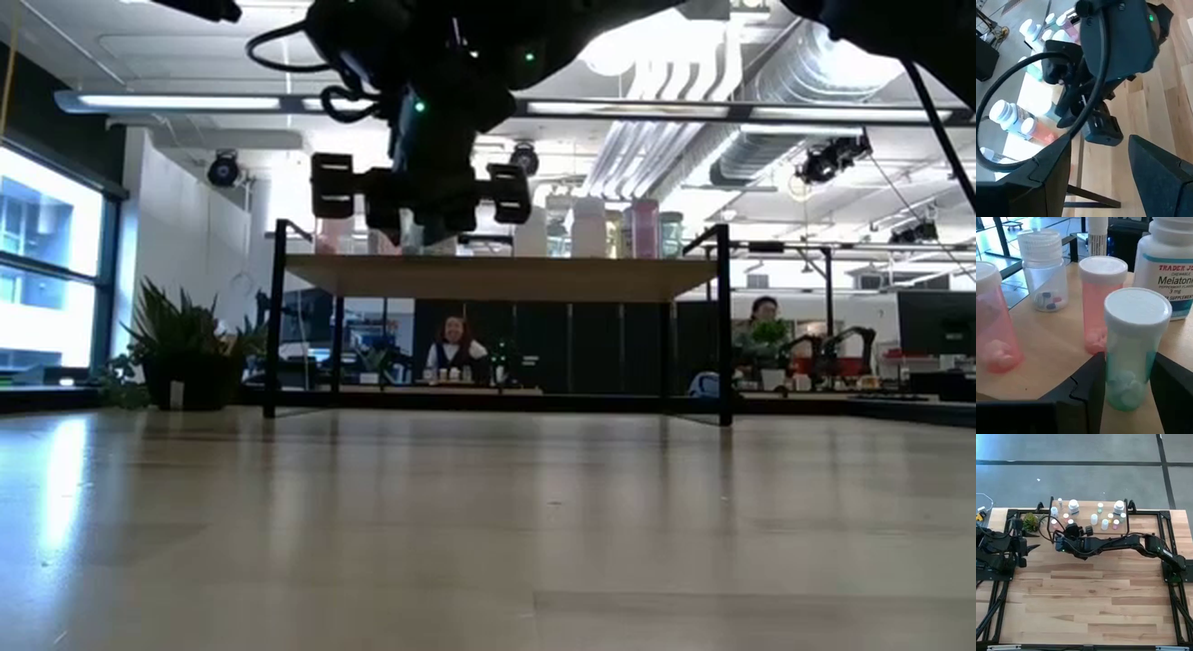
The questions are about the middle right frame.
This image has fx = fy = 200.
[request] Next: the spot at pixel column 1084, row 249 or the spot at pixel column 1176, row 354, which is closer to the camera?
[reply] the spot at pixel column 1176, row 354
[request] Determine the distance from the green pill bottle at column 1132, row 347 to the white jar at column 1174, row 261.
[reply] 84 mm
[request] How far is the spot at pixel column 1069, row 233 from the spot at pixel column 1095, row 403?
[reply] 3749 mm
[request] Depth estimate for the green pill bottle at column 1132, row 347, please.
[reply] 76 mm
